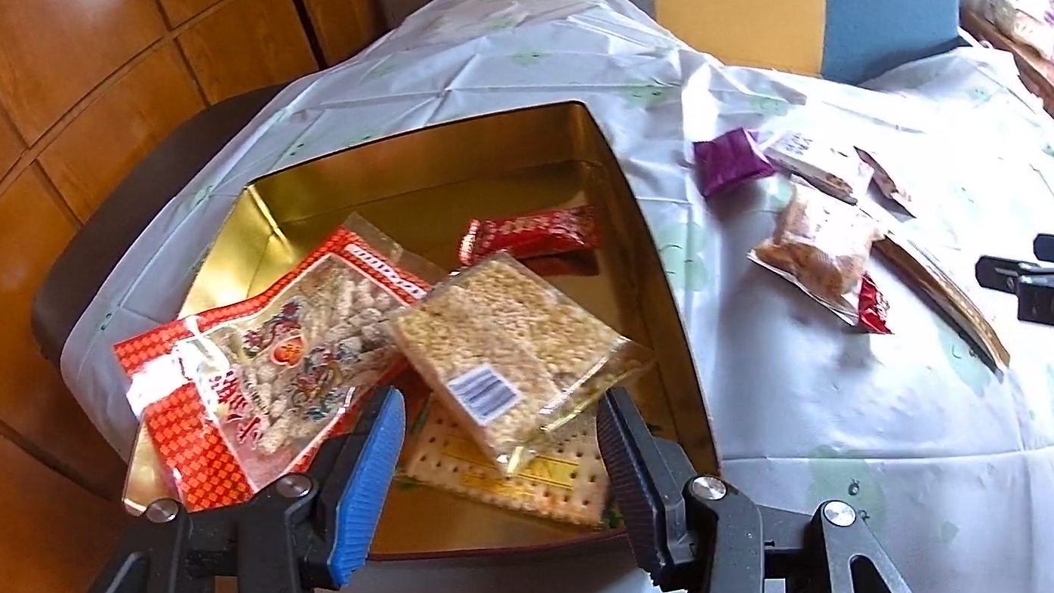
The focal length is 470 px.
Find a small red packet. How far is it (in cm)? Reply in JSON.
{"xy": [554, 232], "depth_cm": 26.0}
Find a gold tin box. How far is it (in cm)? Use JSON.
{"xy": [420, 184], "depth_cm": 35.6}
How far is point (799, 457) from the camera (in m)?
0.169
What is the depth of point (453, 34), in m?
0.632
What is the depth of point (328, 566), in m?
0.060
